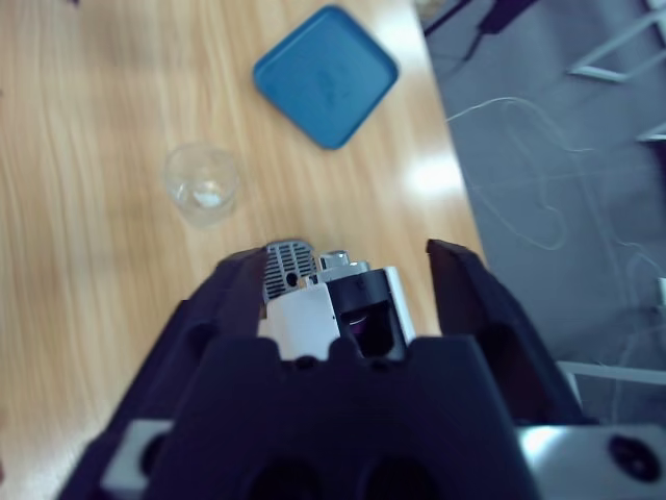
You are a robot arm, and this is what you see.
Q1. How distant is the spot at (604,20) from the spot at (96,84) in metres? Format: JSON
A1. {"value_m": 3.88}

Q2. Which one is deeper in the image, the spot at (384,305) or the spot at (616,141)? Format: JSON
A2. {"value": "spot at (616,141)"}

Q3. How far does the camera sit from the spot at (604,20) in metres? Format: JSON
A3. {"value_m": 2.55}

